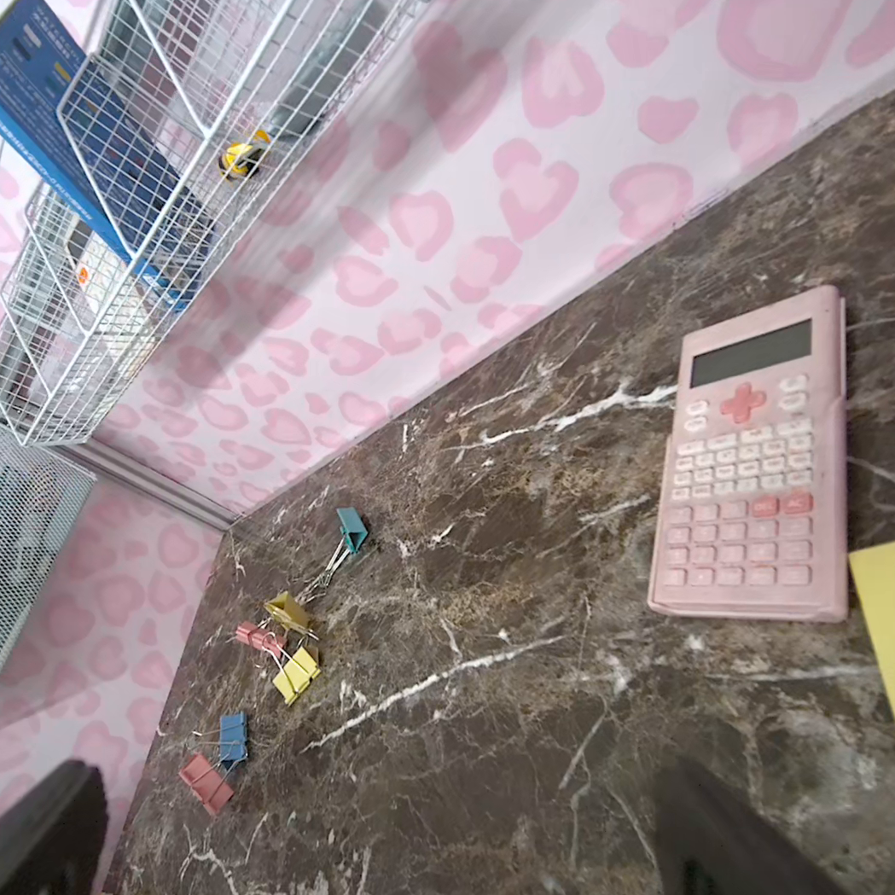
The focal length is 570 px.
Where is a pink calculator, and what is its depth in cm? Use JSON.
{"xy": [752, 502], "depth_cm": 27.3}
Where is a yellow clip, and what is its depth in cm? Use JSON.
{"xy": [292, 680], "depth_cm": 55.0}
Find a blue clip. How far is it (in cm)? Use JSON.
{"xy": [354, 531], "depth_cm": 58.0}
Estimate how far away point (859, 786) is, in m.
0.21
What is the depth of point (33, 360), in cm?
72.7
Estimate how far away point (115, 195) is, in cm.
38.8
